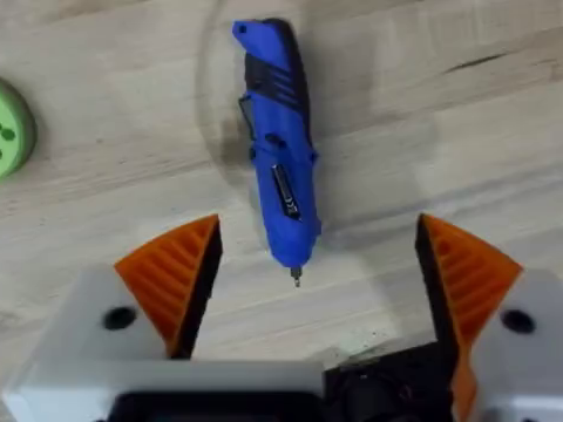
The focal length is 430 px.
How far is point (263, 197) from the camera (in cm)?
35.3
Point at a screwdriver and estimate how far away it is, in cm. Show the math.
Pixel: (277, 141)
Endpoints: (251, 155), (312, 147)
Span in pixels = √((312 − 251)² + (155 − 147)²) = 62 px
Actual span ≈ 5.0 cm
Depth = focal length × actual span ÷ span in pixels = 430 × 5.0 ÷ 62 = 34.7 cm
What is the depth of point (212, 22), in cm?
33.8
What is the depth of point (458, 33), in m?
0.361
